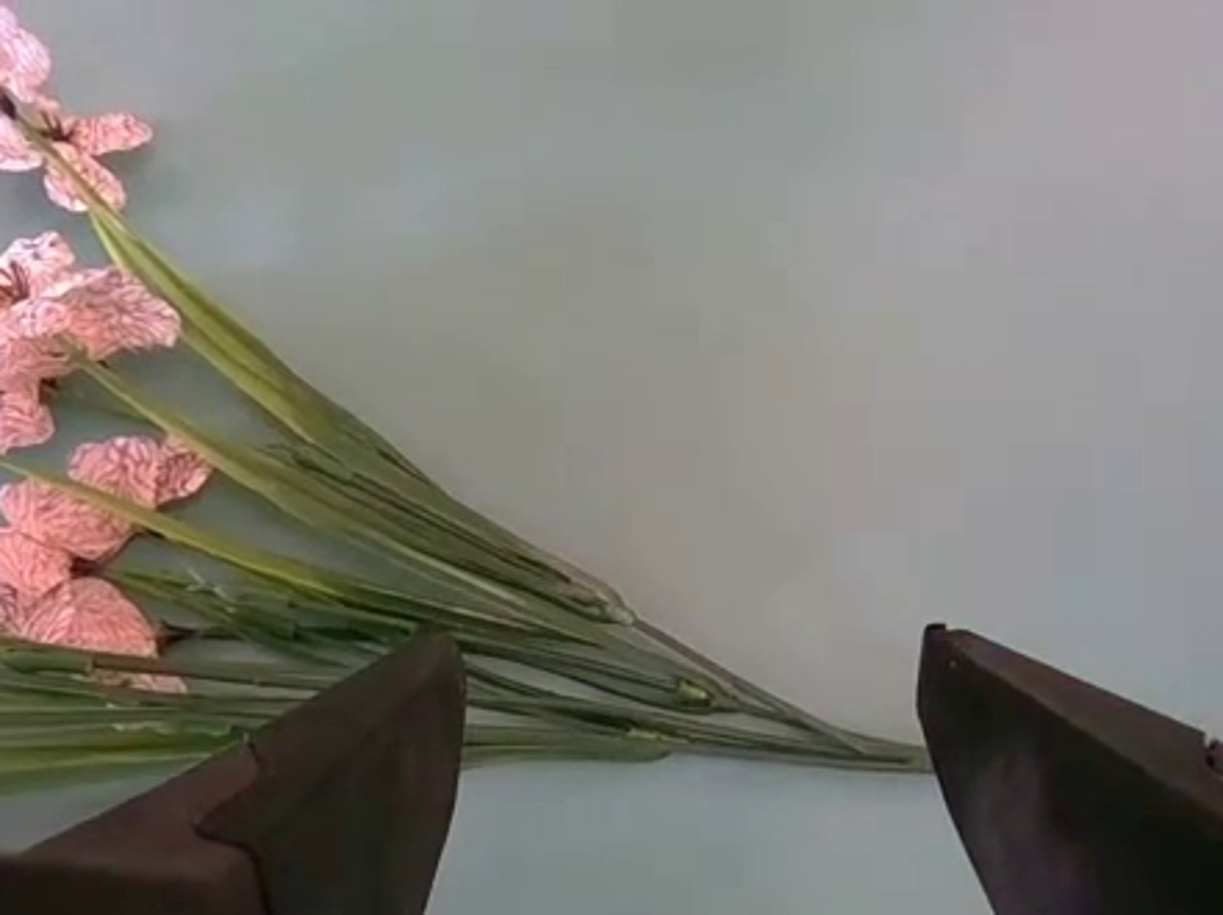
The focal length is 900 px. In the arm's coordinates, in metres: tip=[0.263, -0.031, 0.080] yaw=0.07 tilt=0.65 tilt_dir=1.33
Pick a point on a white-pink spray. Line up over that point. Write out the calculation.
White-pink spray: at (59, 500)
Going straight down, the gripper lands at: (576, 699)
Gap right in the picture ≈ -0.103 m
Gap up in the picture ≈ 0.036 m
Picture right, in the arm's axes = (cos(yaw), sin(yaw)) = (cos(0.07), sin(0.07)) = (0.998, 0.070)
Picture up, in the arm's axes = (-sin(yaw), cos(yaw)) = (-0.070, 0.998)
Move = gap right * picture right + gap up * picture up = -0.103 * (0.998, 0.070) + 0.036 * (-0.070, 0.998) = (-0.105, 0.029) m
Goal = tip + move = (0.263, -0.031) + (-0.105, 0.029) = (0.158, -0.002) m
Length of the move = sqrt((-0.105)^2 + 0.029^2) = 0.109 m
Lined up already (within 0.02 m)? 0.109 >= 0.02, so no
